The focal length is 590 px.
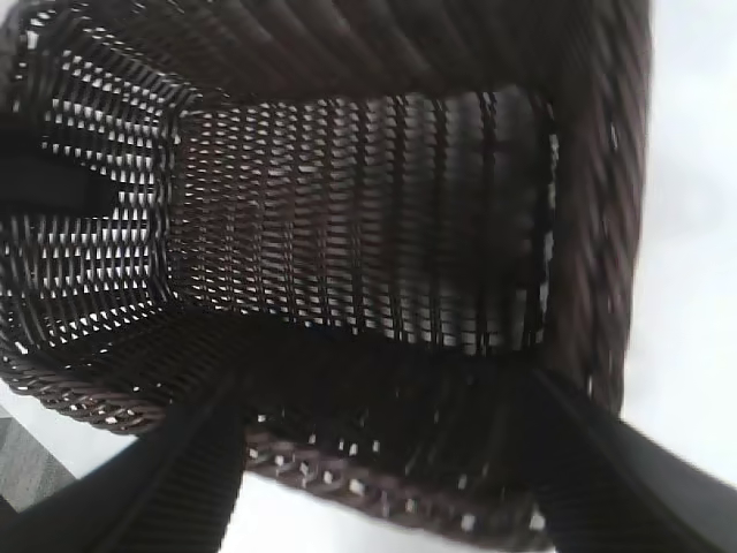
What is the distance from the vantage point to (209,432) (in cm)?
10.0

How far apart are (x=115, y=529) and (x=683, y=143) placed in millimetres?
294

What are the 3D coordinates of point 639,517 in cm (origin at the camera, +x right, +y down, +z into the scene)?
(3.3, 3.2, 7.4)

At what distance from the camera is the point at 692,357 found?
266 mm

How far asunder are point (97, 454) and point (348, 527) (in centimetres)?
21.1

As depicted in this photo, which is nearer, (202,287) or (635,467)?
(635,467)

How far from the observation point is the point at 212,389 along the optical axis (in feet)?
0.356

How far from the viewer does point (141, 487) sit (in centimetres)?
7.8

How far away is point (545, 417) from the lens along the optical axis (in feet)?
0.355

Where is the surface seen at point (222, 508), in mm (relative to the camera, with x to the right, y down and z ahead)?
(-27, 44, 108)

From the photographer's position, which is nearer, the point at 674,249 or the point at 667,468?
the point at 667,468

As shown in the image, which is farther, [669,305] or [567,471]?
[669,305]

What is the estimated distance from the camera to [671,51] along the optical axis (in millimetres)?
295

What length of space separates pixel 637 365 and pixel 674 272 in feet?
0.153

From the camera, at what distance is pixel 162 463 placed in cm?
8.4

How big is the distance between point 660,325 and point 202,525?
240mm

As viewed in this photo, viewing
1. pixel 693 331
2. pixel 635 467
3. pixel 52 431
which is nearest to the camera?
pixel 635 467

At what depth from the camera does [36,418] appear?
46.9 centimetres

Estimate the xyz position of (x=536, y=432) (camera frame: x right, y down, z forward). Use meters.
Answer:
(0.031, 0.032, 0.114)

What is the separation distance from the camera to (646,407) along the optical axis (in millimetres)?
271

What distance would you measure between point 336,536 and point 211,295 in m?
0.154

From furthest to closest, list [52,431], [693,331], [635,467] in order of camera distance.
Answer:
[52,431] > [693,331] > [635,467]

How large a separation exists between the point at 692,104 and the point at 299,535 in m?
0.310
